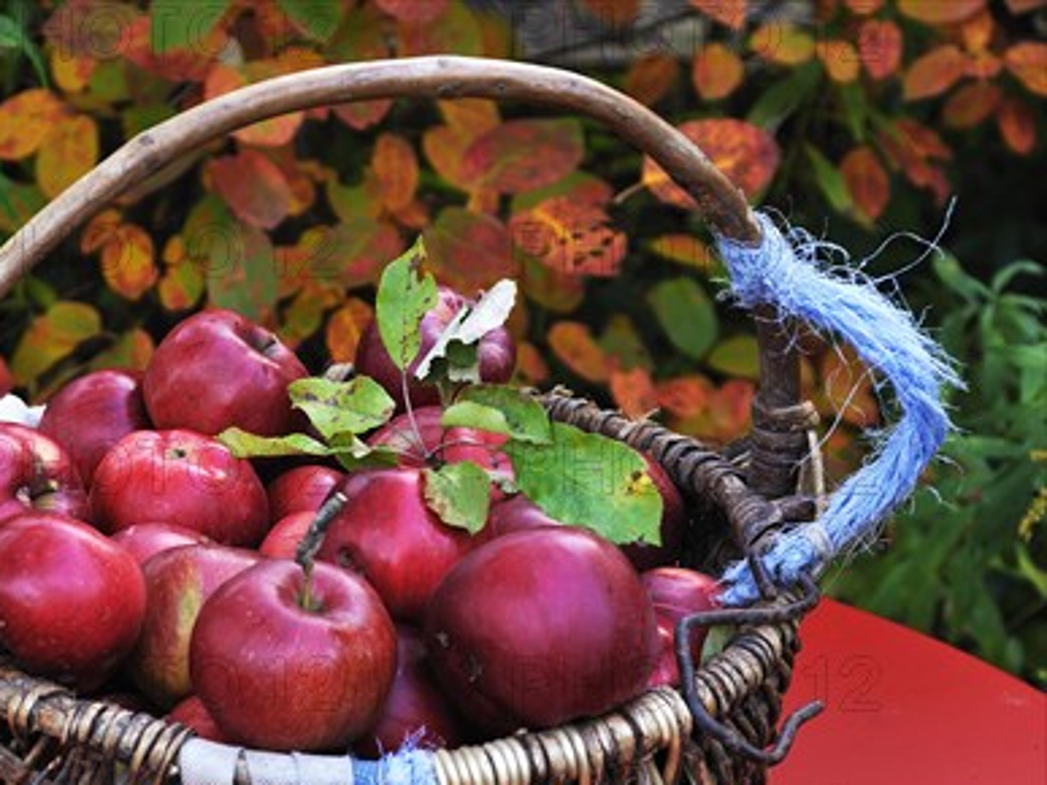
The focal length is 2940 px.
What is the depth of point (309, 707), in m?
0.968
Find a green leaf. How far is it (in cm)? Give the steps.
Location: (591, 485)
Edge pixels: (515, 445), (658, 518)
Span in the image = √((658 − 515)² + (518 − 445)²) = 161 px
True span ≈ 6.0 cm
Depth = focal length × true span ÷ span in the image = 2940 × 6.0 ÷ 161 = 109.6 cm
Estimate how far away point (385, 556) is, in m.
1.058
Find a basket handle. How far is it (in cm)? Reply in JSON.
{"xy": [350, 90], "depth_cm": 106.8}
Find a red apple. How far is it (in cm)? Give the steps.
Location: (542, 629)
Edge pixels: (428, 653), (650, 604)
Span in the image = √((650 − 428)² + (653 − 604)²) = 227 px
True span ≈ 7.6 cm
Depth = focal length × true span ÷ span in the image = 2940 × 7.6 ÷ 227 = 98.4 cm
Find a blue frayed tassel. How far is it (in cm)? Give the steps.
Location: (883, 353)
Edge pixels: (831, 244), (856, 545)
Span in the image = √((856 − 831)² + (545 − 244)²) = 302 px
True span ≈ 11.2 cm
Depth = focal length × true span ÷ span in the image = 2940 × 11.2 ÷ 302 = 109.0 cm
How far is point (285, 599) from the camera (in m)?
0.987
